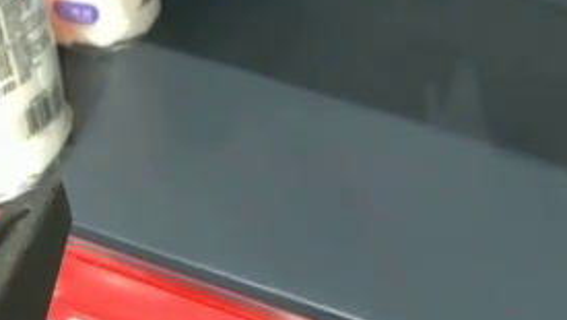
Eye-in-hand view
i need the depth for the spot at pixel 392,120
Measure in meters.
The camera is 0.368 meters from the spot at pixel 392,120.
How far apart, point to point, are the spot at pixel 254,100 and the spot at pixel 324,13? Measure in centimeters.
9.8 centimeters or so.
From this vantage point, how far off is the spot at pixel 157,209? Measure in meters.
Close to 0.309 meters.
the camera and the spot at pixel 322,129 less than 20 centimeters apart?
No.
